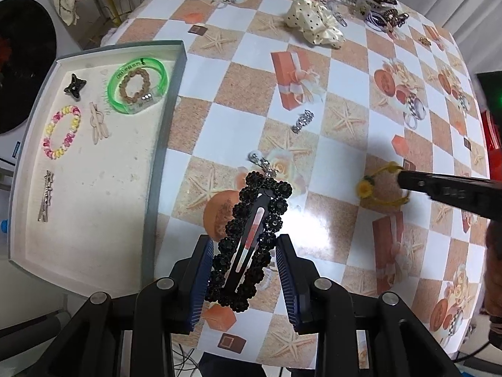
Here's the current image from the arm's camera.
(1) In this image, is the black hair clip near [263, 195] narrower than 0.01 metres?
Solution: no
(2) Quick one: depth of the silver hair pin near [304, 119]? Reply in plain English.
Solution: 0.249 metres from the camera.
